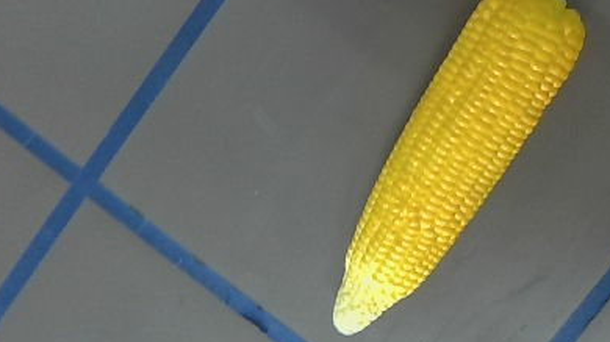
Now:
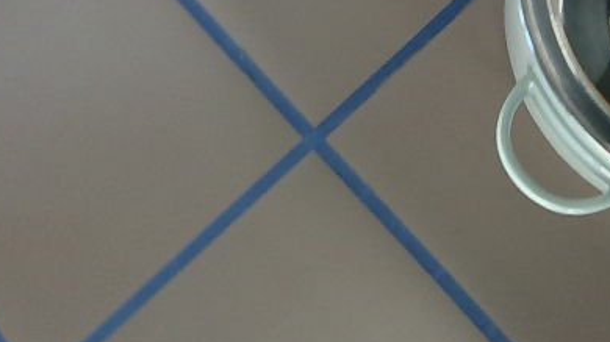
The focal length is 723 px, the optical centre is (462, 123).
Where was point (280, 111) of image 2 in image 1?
out of view
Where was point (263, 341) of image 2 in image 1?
[354, 63]
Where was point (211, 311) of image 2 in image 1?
[280, 39]
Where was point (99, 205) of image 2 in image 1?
out of view
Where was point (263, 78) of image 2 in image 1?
out of view
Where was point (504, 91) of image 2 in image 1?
out of view
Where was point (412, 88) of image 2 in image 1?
out of view
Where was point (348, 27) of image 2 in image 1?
out of view
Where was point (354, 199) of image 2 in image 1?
out of view
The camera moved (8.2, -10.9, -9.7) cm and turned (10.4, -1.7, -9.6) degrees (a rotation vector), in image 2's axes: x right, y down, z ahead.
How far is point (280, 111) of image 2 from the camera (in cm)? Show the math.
Match in image 1: out of view, so can't triangulate
Depth ≈ 46.5 cm
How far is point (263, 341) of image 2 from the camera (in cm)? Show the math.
Match in image 1: (354, 63)
Lens distortion: small
Without the rotation = (354, 63) rotated by (-10.4, 1.7, 9.6) degrees = (376, 179)
Disparity in y = 179 − 341 = -162 px
Pixels from centre = 179 − 123 = 56 px
Depth = (focal length × move down − pixels from centre × move ahead) ÷ disparity = (723 × (-10.9) − 56 × (-9.7)) ÷ (-162) = (-7880.7 − (-543.2)) ÷ (-162) = -7337.5 ÷ (-162) = 45.3 cm
